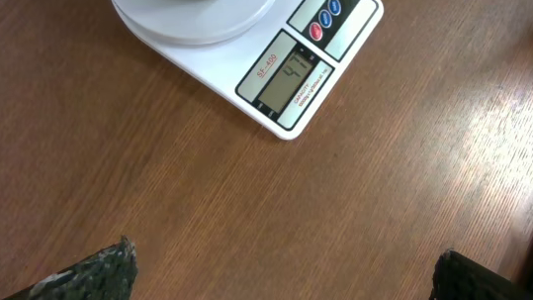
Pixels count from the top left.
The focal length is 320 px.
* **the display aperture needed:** 2 centimetres
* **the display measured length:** 5 centimetres
